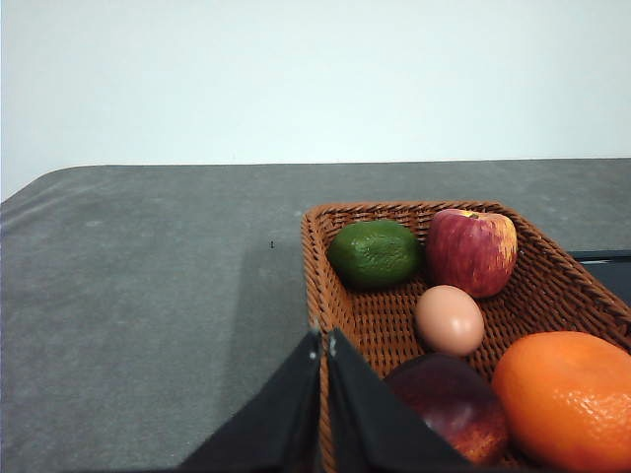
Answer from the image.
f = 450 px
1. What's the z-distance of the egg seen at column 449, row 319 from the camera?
The camera is 11.6 inches from the egg seen at column 449, row 319.
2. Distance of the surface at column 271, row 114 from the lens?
Its depth is about 27.6 inches.
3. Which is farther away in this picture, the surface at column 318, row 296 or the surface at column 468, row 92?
The surface at column 468, row 92 is deeper.
